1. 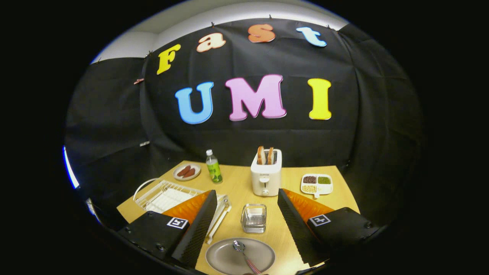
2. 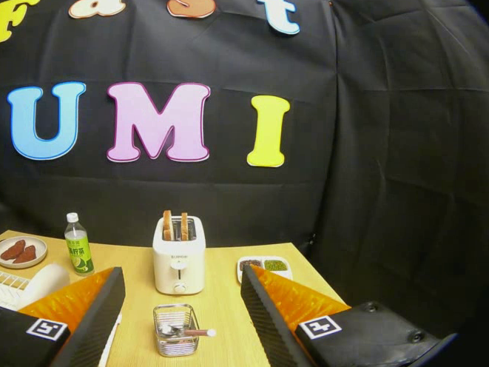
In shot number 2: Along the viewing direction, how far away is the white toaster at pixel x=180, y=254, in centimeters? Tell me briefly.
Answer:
47.6 cm from the camera.
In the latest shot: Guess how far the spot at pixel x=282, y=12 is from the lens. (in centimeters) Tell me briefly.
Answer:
Depth: 80.3 cm.
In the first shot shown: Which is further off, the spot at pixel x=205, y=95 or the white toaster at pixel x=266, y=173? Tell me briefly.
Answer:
My answer is the spot at pixel x=205, y=95.
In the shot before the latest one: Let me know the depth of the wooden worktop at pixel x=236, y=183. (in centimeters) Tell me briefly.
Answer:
I'd say 62.3 cm.
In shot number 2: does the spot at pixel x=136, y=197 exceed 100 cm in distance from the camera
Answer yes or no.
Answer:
no
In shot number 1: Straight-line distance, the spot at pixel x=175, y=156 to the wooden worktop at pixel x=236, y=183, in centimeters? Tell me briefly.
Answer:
67.7 cm
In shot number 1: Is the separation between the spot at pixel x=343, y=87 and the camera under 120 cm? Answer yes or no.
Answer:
yes
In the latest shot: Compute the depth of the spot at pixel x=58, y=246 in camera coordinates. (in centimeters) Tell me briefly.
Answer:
It's about 61.0 cm away.
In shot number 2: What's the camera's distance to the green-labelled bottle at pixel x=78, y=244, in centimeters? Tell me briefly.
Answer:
It's 47.5 cm away.
